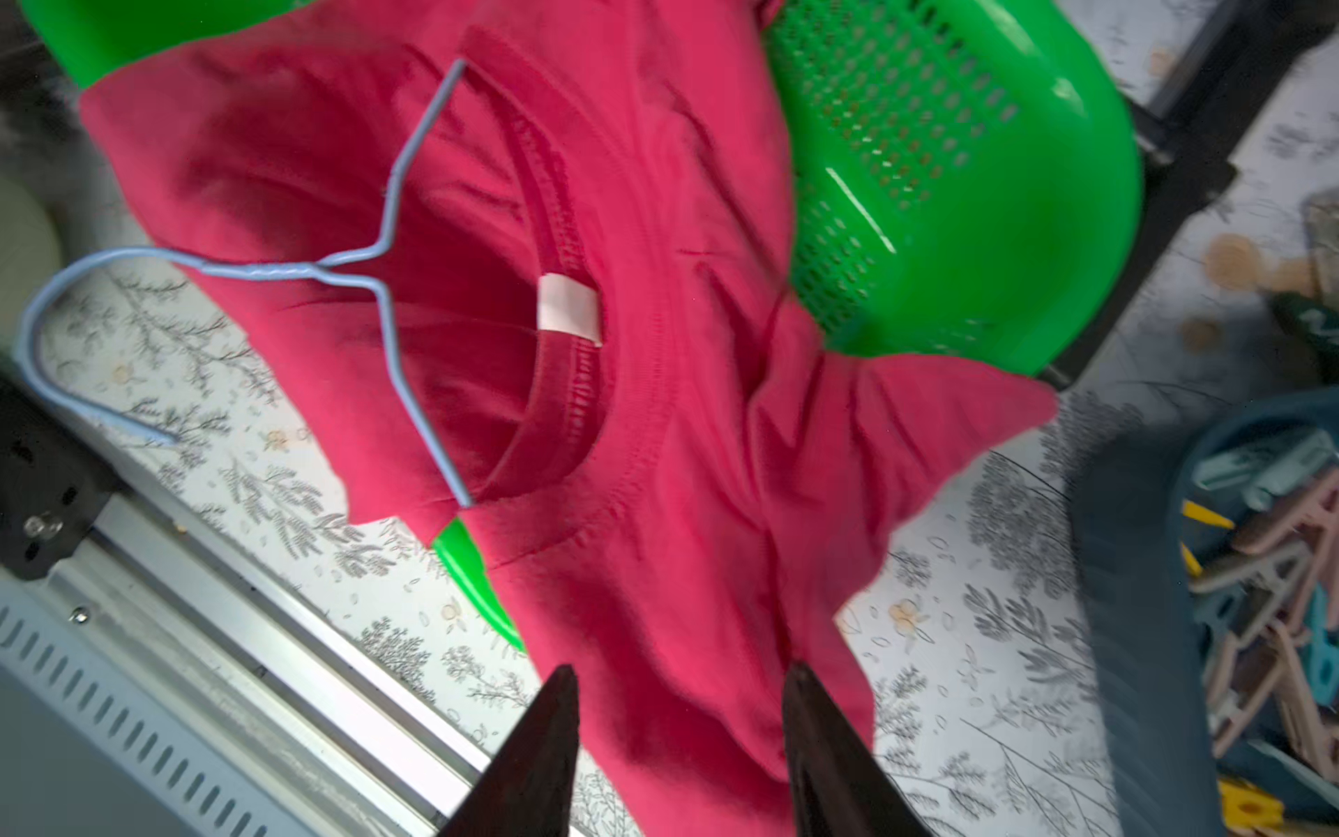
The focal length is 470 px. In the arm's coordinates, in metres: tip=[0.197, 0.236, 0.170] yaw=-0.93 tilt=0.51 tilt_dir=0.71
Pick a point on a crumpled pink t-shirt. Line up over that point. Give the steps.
Crumpled pink t-shirt: at (653, 362)
Spot straight below the gripper: (685, 609)
Error right in the image ≈ -0.013 m
Error up in the image ≈ 0.075 m
Image right, in the arm's axes = (cos(yaw), sin(yaw)) = (cos(-0.93), sin(-0.93)) = (0.598, -0.802)
Image up, in the arm's axes = (-sin(yaw), cos(yaw)) = (0.802, 0.598)
Move = error right · image right + error up · image up = -0.013 · (0.598, -0.802) + 0.075 · (0.802, 0.598) = (0.052, 0.055) m
Target = tip + move = (0.197, 0.236) + (0.052, 0.055) = (0.249, 0.291) m
Distance to move = √(0.052² + 0.055²) = 0.076 m
Lined up to begin with (within 0.02 m)? 0.076 ≥ 0.02, so no
